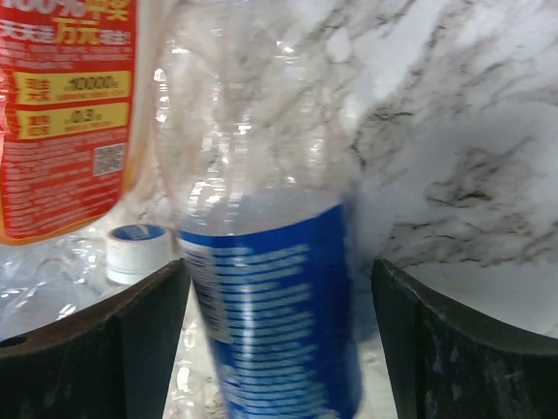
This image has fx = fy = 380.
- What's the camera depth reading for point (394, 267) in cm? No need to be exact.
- 13 cm.
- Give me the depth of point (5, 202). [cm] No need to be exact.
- 14 cm.
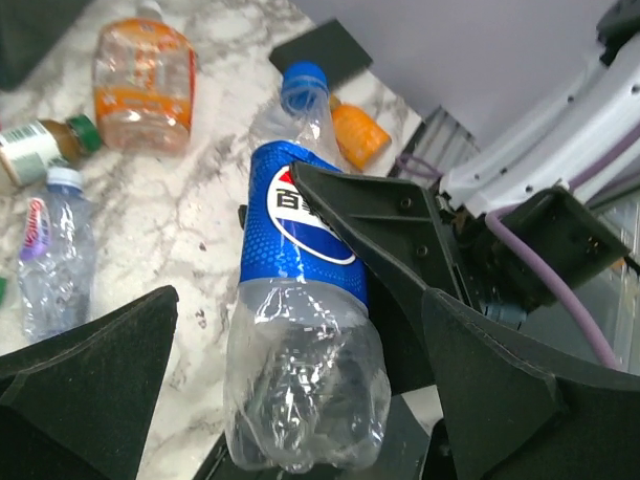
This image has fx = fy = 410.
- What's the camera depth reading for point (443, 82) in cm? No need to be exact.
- 72 cm.
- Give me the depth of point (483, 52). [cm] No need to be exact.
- 65 cm.
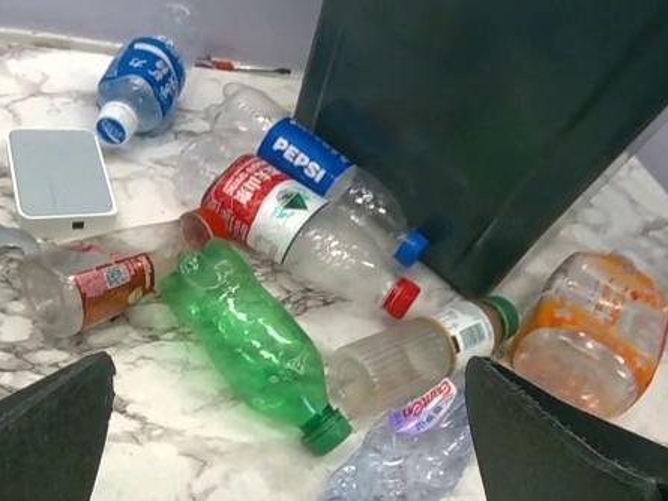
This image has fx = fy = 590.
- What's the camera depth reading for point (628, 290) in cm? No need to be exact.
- 53 cm.
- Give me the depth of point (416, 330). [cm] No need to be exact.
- 43 cm.
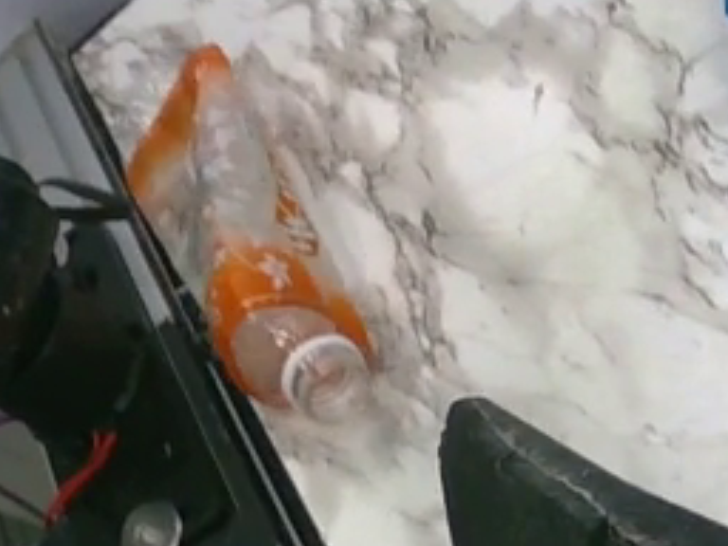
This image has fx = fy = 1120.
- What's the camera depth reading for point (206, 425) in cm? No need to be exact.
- 46 cm.
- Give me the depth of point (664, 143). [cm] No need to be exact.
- 42 cm.
